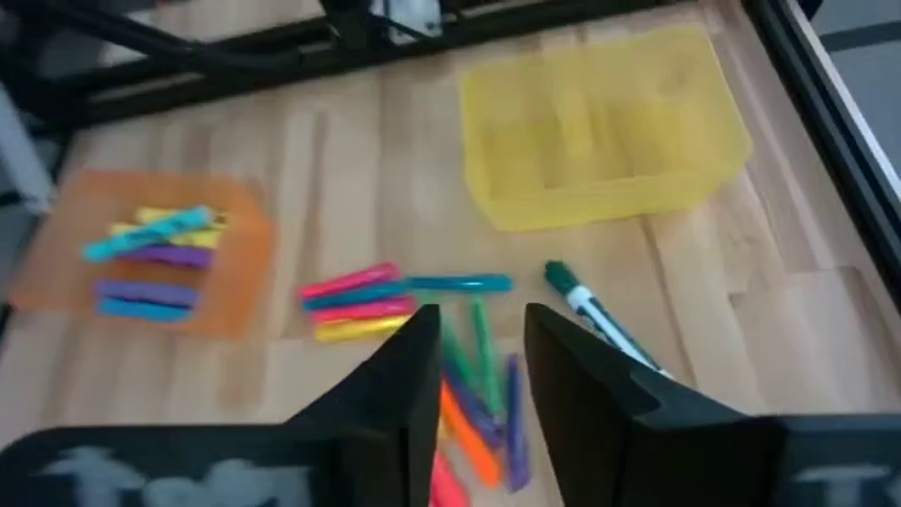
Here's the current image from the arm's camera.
I need to line up with the yellow marker @ (202,238). How far sideways?
a. right: 22.9 cm
b. left: 22.9 cm
b. left: 22.9 cm
I need to line up with the pink marker @ (383,272). How far sideways?
a. left: 6.2 cm
b. right: 6.2 cm
a. left: 6.2 cm
gripper pushed 42 cm where it points... still short of the green marker @ (480,317)?
a. No
b. Yes
a. No
The orange marker @ (486,465) closer than 50 cm to the fingertips?
a. No
b. Yes
b. Yes
